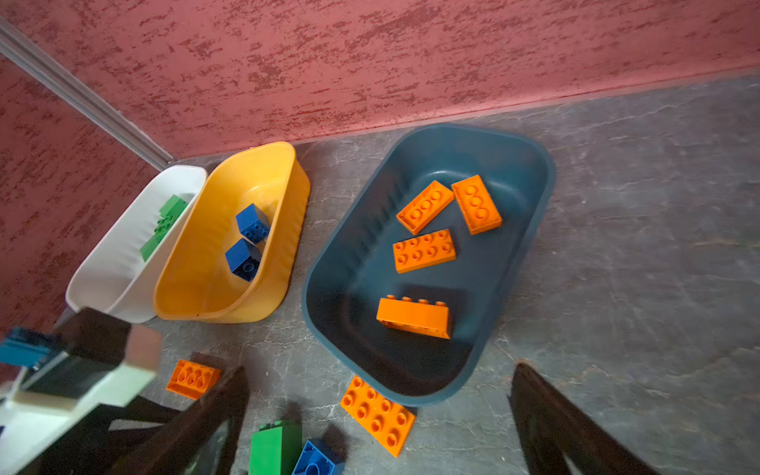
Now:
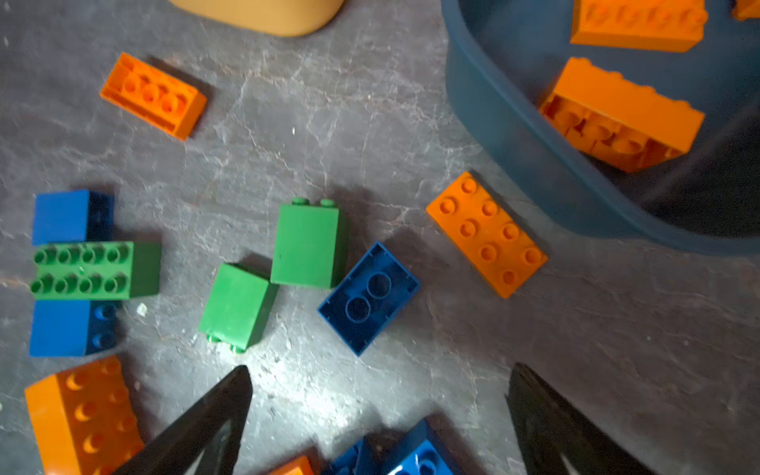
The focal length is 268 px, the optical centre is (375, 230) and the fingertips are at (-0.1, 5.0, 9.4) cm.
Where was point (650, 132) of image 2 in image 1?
[428, 326]
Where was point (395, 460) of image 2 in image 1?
out of view
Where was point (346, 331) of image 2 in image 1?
out of view
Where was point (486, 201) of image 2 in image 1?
[368, 388]
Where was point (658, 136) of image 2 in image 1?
[433, 327]
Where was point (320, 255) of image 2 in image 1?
[272, 465]
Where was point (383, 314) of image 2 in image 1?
out of view
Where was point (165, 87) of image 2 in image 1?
[199, 371]
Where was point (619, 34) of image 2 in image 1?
[416, 265]
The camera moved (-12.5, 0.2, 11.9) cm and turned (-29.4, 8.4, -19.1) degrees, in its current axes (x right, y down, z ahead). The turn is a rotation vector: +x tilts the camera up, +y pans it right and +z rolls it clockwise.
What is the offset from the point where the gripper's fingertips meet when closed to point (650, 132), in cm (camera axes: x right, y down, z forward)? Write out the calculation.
In image 1: (428, 326)
Lens distortion: small
With the camera's turn undone = (428, 326) rotated by (29.4, -8.4, 19.1) degrees = (376, 191)
Parallax in x = 376 − 650 = -274 px
Pixels from centre = 376 − 375 = 1 px
Depth = (focal length × move right − pixels from centre × move ahead) / parallax = (268 × (-12.5) − 1 × 11.9) / (-274) = (-3350 − 11.9) / (-274) = -3361.9 / (-274) = 12.3 cm
Right of the camera ≈ 12.7 cm
Down from the camera ≈ -4.3 cm
From the fingertips = (right, down, depth) − fingertips = (12.7, -4.3, 12.3) − (-0.1, 5.0, 9.4) = (12.8, -9.3, 2.9) cm
Between the fingers? no
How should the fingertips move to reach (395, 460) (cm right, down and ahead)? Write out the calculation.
In image 1: out of view, so can't triangulate
Depth ≈ 13.8 cm
Right of the camera ≈ 1.0 cm
Down from the camera ≈ 11.1 cm
From the fingertips = (right, down, depth) − fingertips = (1.0, 11.1, 13.8) − (-0.1, 5.0, 9.4) = (1.1, 6.1, 4.4) cm
Between the fingers? no
